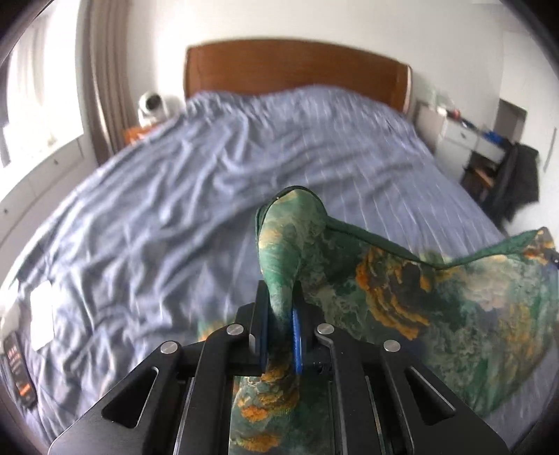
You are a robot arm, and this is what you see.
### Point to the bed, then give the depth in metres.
(210,182), 0.528 metres

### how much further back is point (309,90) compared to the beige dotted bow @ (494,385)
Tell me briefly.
I'd need a view that shows the beige dotted bow, and this one doesn't.

